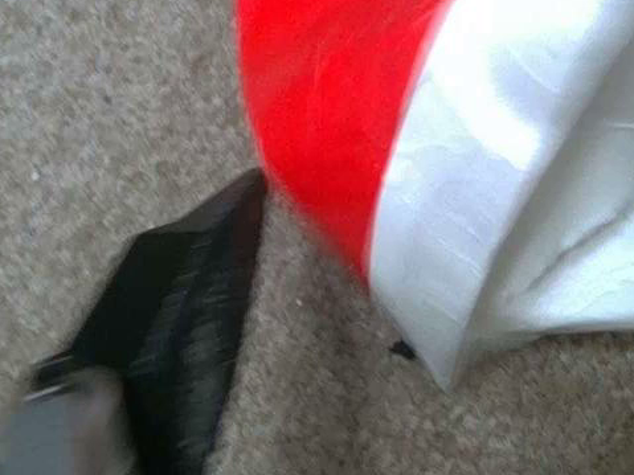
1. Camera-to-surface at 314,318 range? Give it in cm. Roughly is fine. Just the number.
15
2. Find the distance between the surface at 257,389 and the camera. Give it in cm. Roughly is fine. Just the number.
15
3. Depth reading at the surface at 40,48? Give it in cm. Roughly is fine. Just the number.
21
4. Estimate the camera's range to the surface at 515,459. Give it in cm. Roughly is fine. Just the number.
13
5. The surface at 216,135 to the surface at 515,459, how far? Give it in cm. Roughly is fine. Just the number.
10
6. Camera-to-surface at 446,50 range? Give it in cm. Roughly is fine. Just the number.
10
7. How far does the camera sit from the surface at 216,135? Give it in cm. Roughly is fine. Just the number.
18
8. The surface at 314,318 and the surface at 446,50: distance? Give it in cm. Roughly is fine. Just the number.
7
